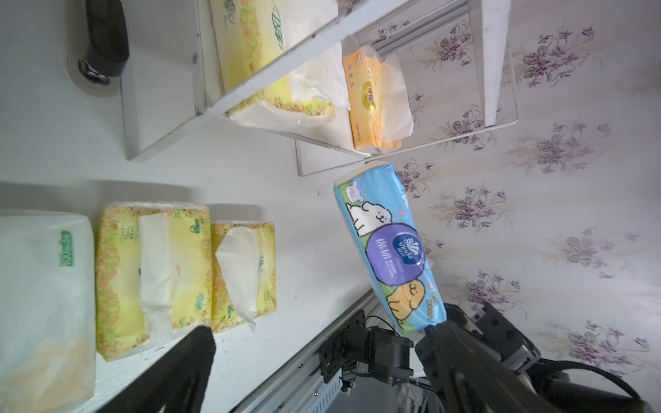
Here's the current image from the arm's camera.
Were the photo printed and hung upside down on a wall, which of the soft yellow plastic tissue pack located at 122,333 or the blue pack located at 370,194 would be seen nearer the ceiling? The soft yellow plastic tissue pack
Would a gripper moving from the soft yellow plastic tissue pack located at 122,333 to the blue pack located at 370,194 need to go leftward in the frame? No
